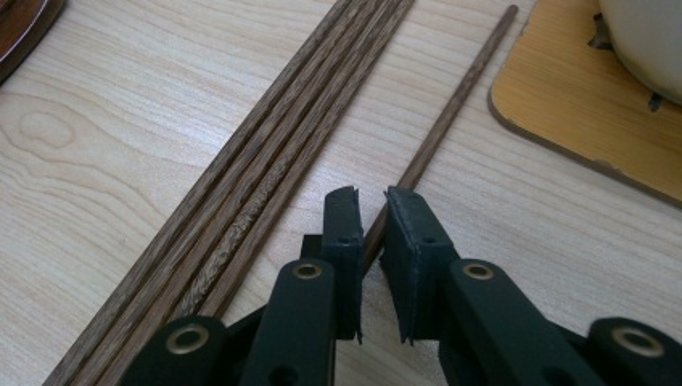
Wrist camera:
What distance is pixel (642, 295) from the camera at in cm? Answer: 11 cm.
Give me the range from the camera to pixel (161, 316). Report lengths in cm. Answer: 10 cm.
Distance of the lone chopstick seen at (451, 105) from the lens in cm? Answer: 13 cm.
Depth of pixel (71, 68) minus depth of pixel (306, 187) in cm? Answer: 2 cm.
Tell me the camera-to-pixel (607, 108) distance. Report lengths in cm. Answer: 12 cm.
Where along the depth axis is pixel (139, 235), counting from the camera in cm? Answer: 12 cm.
